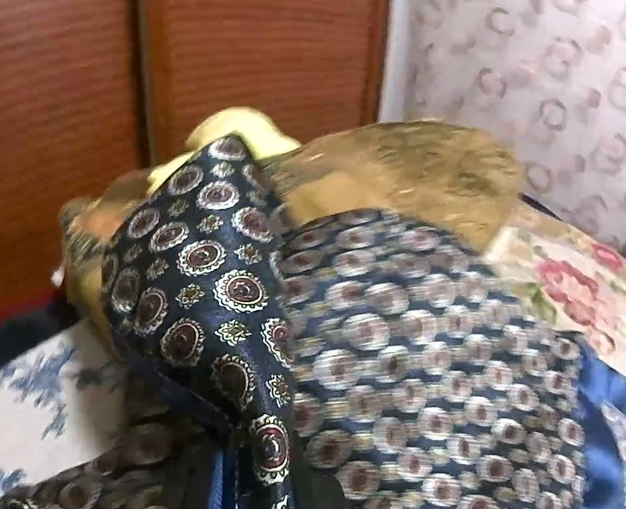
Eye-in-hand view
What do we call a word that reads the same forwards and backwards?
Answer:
It is called a palindrome.
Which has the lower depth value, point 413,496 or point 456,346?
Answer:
Point 413,496.
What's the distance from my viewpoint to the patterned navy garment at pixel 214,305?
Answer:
Approximately 10.1 cm.
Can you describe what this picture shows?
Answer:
A heap of patterned and plain fabrics lies in front of reddish-brown wooden panels and a pale patterned wall.
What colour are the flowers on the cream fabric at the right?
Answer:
Pink
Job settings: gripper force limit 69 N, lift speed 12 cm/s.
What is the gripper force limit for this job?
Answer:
69 N
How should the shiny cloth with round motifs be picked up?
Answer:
Pinch a fold gently and lift slowly
